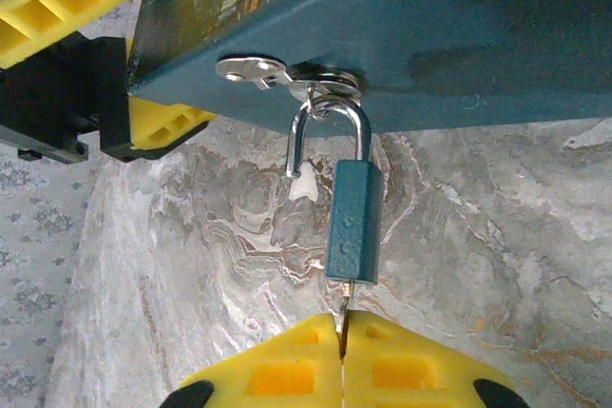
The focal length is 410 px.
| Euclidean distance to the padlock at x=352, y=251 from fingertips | 3 centimeters |
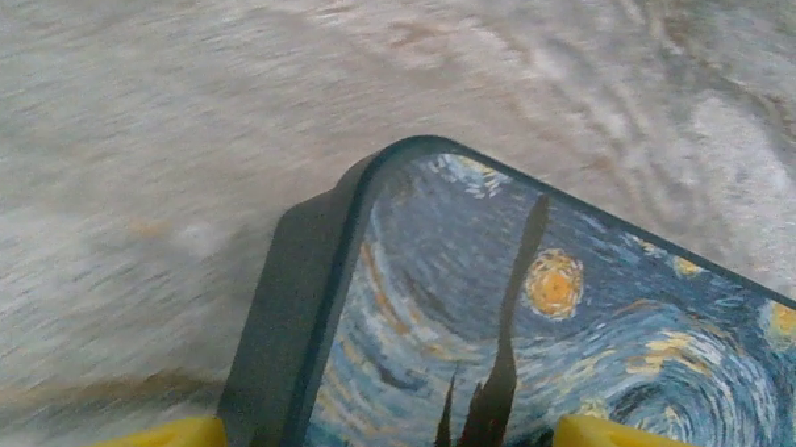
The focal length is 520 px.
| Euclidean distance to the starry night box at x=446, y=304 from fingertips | 3 centimeters |
